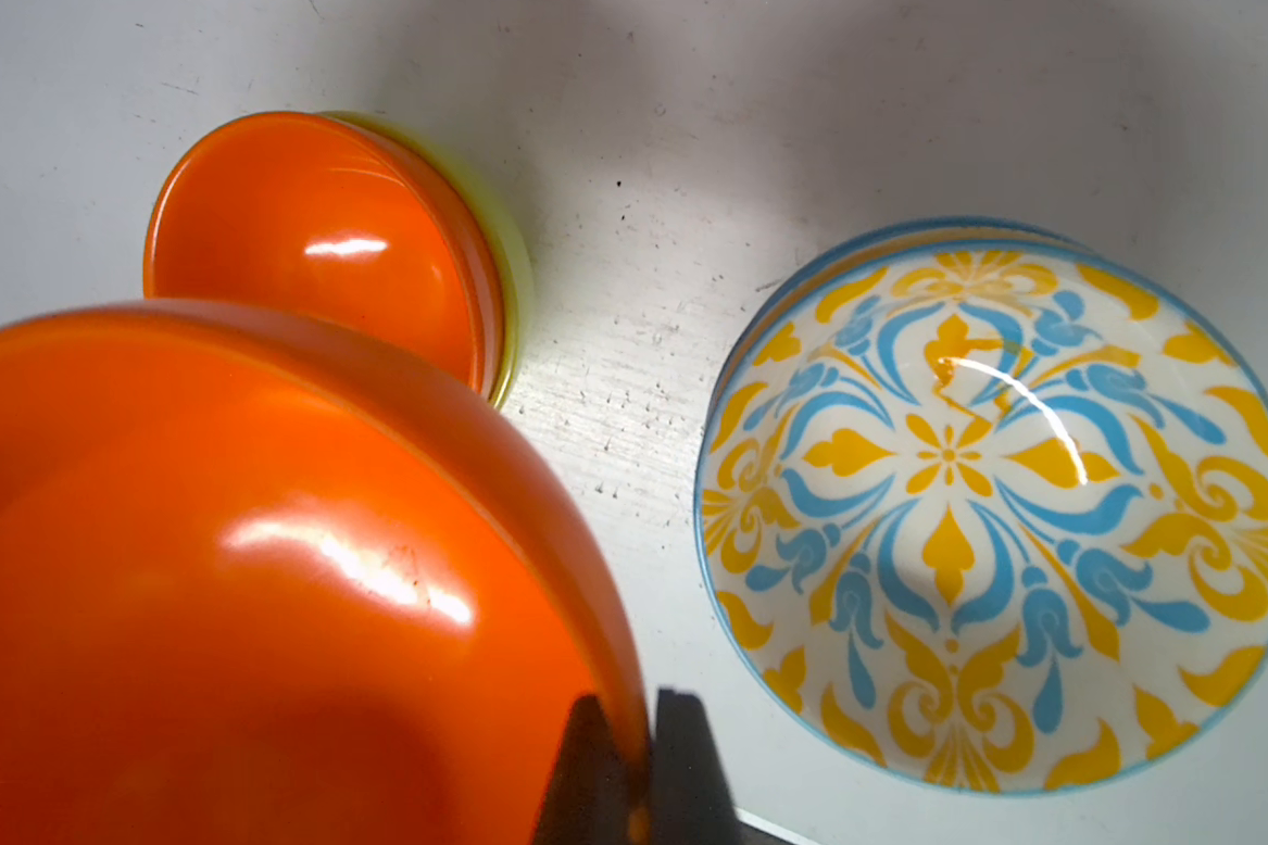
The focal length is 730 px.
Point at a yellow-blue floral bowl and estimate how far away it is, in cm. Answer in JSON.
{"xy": [997, 501], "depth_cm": 19.9}
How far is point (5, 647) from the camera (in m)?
0.10
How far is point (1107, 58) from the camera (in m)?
0.21
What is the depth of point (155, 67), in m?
0.30
